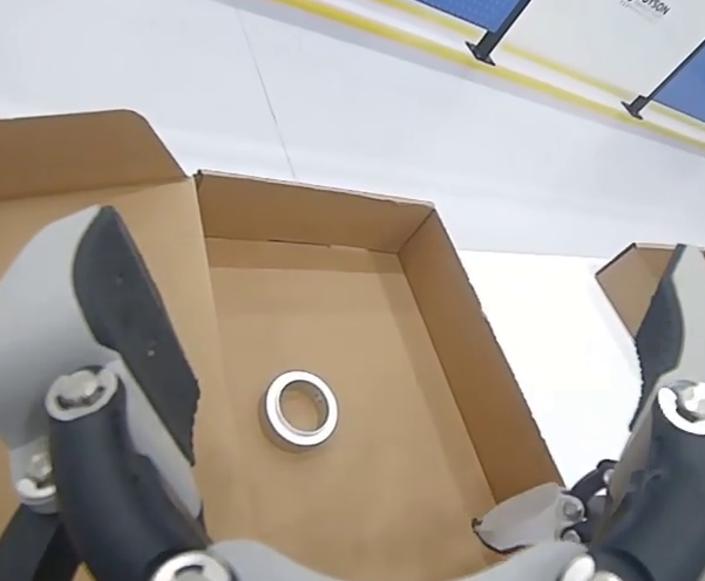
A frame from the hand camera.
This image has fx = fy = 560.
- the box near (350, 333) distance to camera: 458 mm
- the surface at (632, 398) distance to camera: 597 mm
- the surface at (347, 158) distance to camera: 1680 mm
